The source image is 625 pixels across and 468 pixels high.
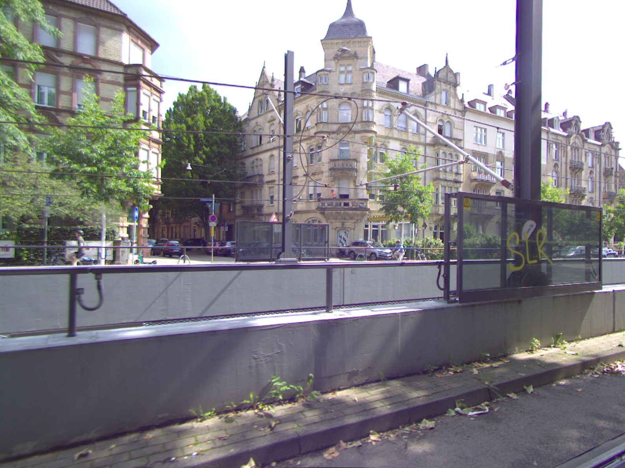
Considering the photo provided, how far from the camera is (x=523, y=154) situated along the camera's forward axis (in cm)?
491

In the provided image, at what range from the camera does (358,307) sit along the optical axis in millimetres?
13094

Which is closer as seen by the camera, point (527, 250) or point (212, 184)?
point (527, 250)

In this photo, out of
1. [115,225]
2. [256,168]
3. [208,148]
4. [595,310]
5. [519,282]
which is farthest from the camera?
[256,168]

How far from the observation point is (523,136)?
4.95m

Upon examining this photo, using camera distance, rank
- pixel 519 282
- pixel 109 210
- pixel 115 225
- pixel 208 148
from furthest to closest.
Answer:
pixel 208 148 > pixel 109 210 > pixel 115 225 > pixel 519 282

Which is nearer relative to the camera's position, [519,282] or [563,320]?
[519,282]

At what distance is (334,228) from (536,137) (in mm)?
31562

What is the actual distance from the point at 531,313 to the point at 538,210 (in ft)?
106

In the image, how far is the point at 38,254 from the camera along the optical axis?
19.9 meters

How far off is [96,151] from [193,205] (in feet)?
80.6

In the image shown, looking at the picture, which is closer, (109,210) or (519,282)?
(519,282)

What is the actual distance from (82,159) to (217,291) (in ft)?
40.0

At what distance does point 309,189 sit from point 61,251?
22.6m

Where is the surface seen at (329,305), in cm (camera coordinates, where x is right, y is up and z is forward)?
(55, -225, 1258)

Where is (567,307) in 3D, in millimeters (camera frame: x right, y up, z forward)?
(3551, -984, 5173)

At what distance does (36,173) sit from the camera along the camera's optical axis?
20.5 m

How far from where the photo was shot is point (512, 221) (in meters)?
4.72

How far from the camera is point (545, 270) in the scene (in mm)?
4861

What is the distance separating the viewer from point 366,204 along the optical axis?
3635 cm

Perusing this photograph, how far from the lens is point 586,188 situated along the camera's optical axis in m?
55.5

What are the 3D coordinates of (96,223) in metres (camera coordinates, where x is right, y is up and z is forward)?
(-11.54, 0.54, 21.18)

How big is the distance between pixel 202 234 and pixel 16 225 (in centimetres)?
3779
